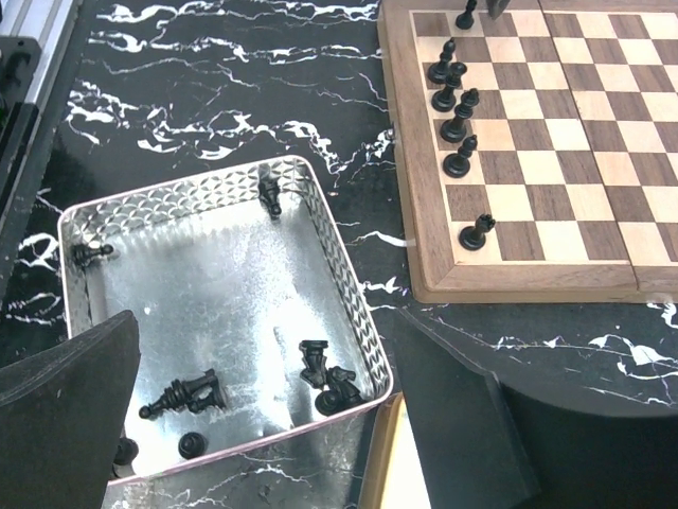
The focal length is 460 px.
If the robot's rightward approach in the camera view was meant to end in line with the black pawn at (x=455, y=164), which error did it make, overshot or stopped short?
stopped short

If a hand at the photo's centre retreats from the metal tin at (x=233, y=280), does it go left or right?
right

